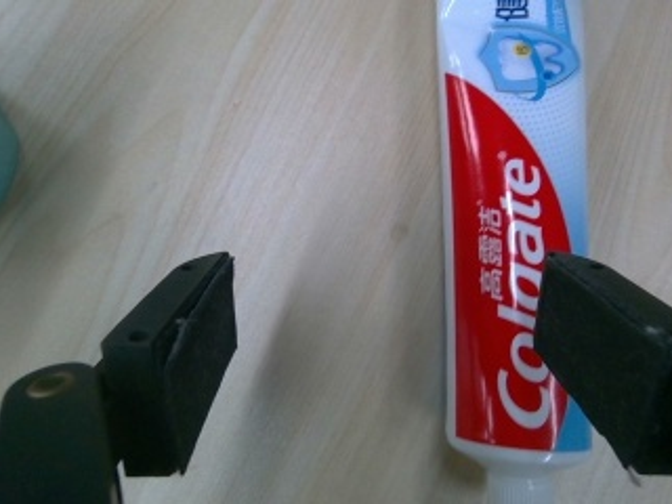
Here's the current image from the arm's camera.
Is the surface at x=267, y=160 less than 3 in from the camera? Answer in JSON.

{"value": false}

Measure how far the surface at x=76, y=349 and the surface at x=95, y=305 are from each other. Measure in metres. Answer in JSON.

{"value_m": 0.015}

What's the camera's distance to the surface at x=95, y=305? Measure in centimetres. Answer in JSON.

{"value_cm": 15.0}

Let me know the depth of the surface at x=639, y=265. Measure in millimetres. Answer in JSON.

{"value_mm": 158}

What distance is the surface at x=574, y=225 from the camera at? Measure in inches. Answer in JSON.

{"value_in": 5.0}

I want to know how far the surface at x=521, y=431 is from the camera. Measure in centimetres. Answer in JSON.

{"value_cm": 12.1}

